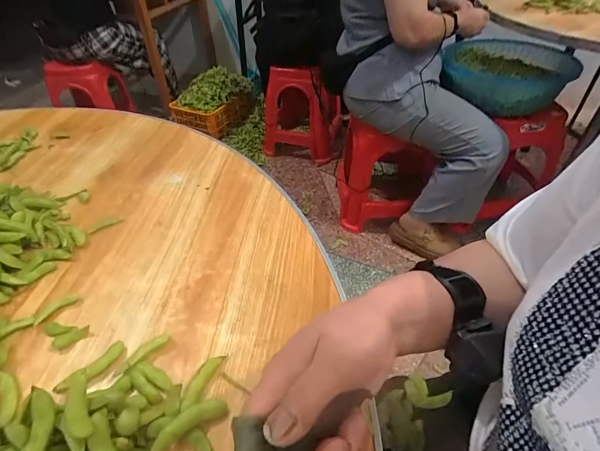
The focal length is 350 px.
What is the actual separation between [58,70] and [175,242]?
1580 mm

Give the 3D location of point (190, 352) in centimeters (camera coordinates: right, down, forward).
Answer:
(-9.8, 11.3, 31.4)

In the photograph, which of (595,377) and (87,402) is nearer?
(595,377)

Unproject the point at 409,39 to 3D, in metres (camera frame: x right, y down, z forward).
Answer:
(0.302, -0.515, 0.982)

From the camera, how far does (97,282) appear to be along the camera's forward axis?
0.368 metres

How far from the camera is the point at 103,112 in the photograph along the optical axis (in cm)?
62.7

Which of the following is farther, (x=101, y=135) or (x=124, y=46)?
(x=124, y=46)

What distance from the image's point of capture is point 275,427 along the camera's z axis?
19.1cm

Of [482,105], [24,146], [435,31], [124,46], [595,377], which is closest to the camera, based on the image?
[595,377]

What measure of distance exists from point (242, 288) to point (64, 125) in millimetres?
491

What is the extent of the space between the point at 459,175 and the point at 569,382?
3.184 feet

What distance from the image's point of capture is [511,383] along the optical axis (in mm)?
258

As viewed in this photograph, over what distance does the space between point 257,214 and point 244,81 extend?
5.581ft

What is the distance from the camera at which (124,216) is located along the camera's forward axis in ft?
1.446

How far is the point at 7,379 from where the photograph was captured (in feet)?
0.940

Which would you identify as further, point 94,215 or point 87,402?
point 94,215

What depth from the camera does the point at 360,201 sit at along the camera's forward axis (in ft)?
4.335

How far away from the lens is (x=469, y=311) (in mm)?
303

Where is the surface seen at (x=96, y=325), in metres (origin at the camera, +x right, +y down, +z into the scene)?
(-0.193, 0.095, 0.330)

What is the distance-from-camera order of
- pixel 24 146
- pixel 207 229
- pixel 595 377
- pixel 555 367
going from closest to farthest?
1. pixel 595 377
2. pixel 555 367
3. pixel 207 229
4. pixel 24 146

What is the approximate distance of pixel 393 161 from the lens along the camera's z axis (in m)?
1.666

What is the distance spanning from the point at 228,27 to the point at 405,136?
1504mm

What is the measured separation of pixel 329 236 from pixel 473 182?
0.538 metres
